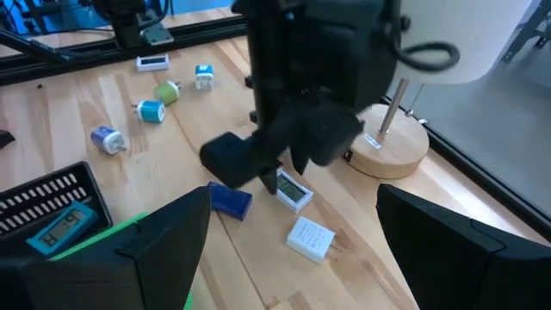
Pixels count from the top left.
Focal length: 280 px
Depth ordering question: the spot at pixel [223, 226] in front of the spot at pixel [260, 64] relative to the camera? (Y/N)
N

The spot at pixel [145, 46] farther than the spot at pixel [378, 226] by?
roughly 23.3cm

Who's closer to the camera, the spot at pixel [76, 186] or the spot at pixel [533, 245]?
the spot at pixel [533, 245]

Estimate depth: the spot at pixel [47, 88].
roughly 51.7cm

Determine the distance from the spot at pixel [76, 186] to the spot at pixel [378, 226].
roughly 38.7cm

In the actual world, the spot at pixel [533, 245] is how far from the spot at pixel [145, 46]?
roughly 67.7cm

Calculate the distance from the spot at pixel [223, 226] to the spot at pixel [260, 64].
roughly 20.8cm

